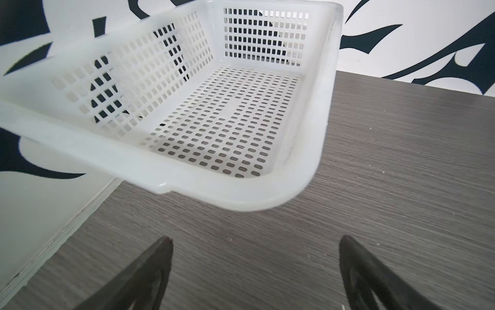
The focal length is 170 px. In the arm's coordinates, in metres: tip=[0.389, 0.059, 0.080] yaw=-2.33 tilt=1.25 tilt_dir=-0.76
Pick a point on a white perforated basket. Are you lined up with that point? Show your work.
White perforated basket: pixel (189, 102)
Spot straight below the gripper: (251, 249)
Error right in the image ≈ -0.102 m
Error up in the image ≈ 0.226 m
Image right, in the arm's axes = (cos(yaw), sin(yaw)) = (cos(-2.33), sin(-2.33)) = (-0.688, -0.725)
Image up, in the arm's axes = (-sin(yaw), cos(yaw)) = (0.725, -0.688)
Move = error right × image right + error up × image up = -0.102 × (-0.688, -0.725) + 0.226 × (0.725, -0.688) = (0.234, -0.082) m
Target = tip + move = (0.389, 0.059) + (0.234, -0.082) = (0.623, -0.023) m
Distance to move = √(0.234² + (-0.082)²) = 0.248 m
Lined up (within 0.02 m)? 0.248 ≥ 0.02, so no
